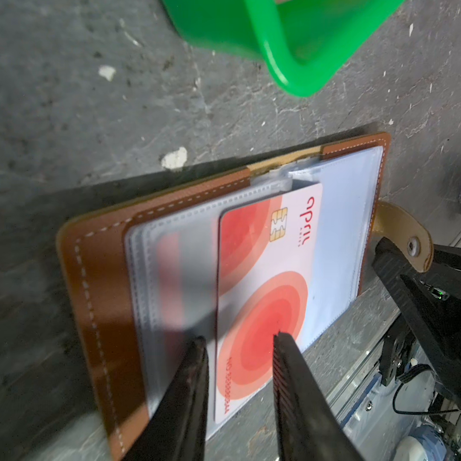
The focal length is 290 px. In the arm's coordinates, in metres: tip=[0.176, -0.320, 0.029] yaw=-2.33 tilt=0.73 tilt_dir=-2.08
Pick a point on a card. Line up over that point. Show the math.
Card: at (265, 299)
Going straight down, the gripper lands at: (222, 340)
Offset right in the picture ~ 0.022 m
Offset up in the picture ~ 0.004 m
Picture right, in the arm's axes = (cos(yaw), sin(yaw)) = (cos(-2.33), sin(-2.33)) = (-0.688, -0.725)
Picture up, in the arm's axes = (-sin(yaw), cos(yaw)) = (0.725, -0.688)
Move = offset right * picture right + offset up * picture up = 0.022 * (-0.688, -0.725) + 0.004 * (0.725, -0.688) = (-0.012, -0.019) m
Target = tip + move = (0.176, -0.320) + (-0.012, -0.019) = (0.164, -0.339) m
Distance to move = sqrt((-0.012)**2 + (-0.019)**2) = 0.022 m
Lined up to begin with (within 0.02 m)? 0.022 >= 0.02, so no
